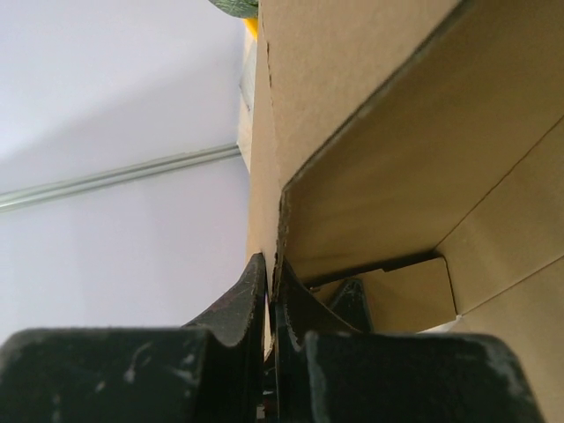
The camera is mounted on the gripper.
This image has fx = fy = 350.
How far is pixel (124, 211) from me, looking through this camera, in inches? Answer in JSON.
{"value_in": 34.3}
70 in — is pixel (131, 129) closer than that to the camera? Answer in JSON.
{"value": true}
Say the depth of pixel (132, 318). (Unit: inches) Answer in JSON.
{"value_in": 30.4}
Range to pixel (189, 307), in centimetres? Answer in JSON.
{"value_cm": 80.0}
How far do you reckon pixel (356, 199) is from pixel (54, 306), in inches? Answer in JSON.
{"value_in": 32.2}
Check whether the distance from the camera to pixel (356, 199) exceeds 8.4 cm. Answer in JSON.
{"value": true}
